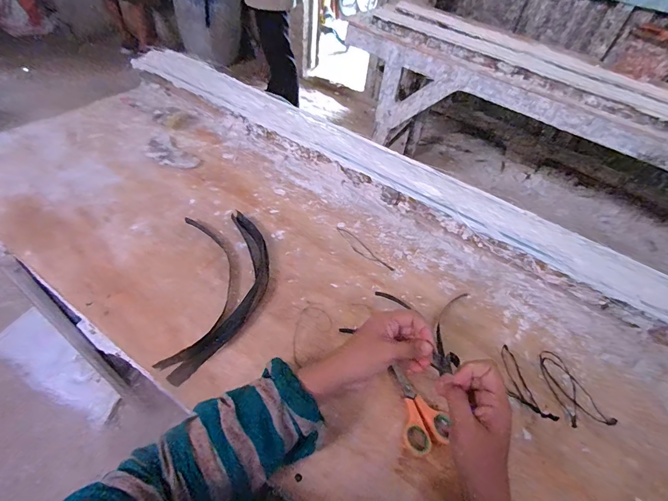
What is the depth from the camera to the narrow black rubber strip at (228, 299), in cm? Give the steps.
Opposite edges: (193, 220), (160, 370)
True size across the line of sight ≈ 22.6 cm
Size in pixels = sqrt((193 - 160)^2 + (370 - 220)^2) = 154 px
Focal length ≈ 350 px
Depth = focal length * true size / size in pixels = 350 * 22.6 / 154 = 51.4 cm
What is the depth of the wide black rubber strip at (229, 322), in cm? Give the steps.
Opposite edges: (253, 222), (174, 386)
True size across the line of sight ≈ 26.7 cm
Size in pixels = sqrt((253 - 174)^2 + (386 - 222)^2) = 182 px
Depth = focal length * true size / size in pixels = 350 * 26.7 / 182 = 51.3 cm
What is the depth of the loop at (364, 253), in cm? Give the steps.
Opposite edges: (338, 226), (390, 270)
True size across the line of sight ≈ 11.7 cm
Size in pixels = sqrt((390 - 338)^2 + (270 - 226)^2) = 68 px
Depth = focal length * true size / size in pixels = 350 * 11.7 / 68 = 60.2 cm
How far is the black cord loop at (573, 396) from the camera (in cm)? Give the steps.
Opposite edges: (543, 350), (611, 425)
True size across the line of sight ≈ 13.7 cm
Size in pixels = sqrt((611 - 543)^2 + (425 - 350)^2) = 101 px
Depth = focal length * true size / size in pixels = 350 * 13.7 / 101 = 47.5 cm
